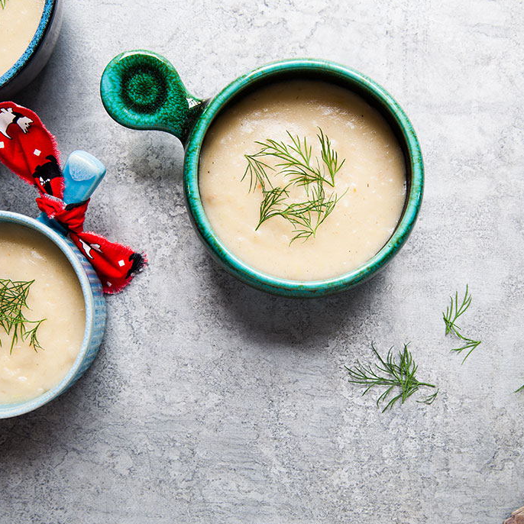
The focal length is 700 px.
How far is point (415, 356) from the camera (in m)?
0.45
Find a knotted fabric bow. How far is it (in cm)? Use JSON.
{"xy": [50, 184], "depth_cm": 41.9}
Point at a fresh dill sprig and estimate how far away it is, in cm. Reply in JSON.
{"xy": [292, 179], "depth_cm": 36.5}
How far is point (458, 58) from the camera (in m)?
0.45
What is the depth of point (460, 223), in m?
0.44
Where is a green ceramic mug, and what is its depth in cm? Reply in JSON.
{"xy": [191, 119], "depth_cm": 37.6}
